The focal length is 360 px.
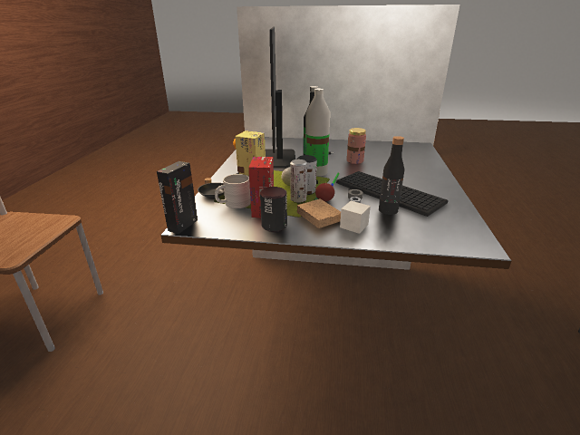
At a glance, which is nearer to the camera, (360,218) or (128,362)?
(360,218)

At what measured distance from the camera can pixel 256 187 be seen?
1042 mm

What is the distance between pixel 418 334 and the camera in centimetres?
167.8

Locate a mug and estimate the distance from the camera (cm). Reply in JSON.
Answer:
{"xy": [235, 191], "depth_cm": 111.7}

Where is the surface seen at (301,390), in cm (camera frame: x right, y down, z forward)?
(4.5, 68.1, 142.9)

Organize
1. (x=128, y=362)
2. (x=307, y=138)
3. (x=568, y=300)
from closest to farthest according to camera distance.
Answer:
(x=307, y=138) → (x=128, y=362) → (x=568, y=300)

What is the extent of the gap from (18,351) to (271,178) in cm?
145.3

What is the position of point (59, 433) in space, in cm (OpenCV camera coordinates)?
(-81.6, 76.5, 128.2)

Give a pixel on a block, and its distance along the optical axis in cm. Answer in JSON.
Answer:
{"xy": [354, 217], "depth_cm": 99.7}

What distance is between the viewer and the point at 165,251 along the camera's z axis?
229.5 cm

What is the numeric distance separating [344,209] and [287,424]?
2.761ft

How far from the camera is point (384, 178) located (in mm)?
1071

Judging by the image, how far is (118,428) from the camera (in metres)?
1.30

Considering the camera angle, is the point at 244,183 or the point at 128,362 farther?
the point at 128,362

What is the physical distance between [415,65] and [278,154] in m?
0.73

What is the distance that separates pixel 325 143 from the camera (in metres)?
1.33

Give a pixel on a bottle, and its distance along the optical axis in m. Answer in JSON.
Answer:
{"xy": [318, 131], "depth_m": 1.301}

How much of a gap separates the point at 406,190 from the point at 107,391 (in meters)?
1.37

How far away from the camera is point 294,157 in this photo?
154.9 centimetres

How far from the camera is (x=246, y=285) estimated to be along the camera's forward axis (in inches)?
78.75
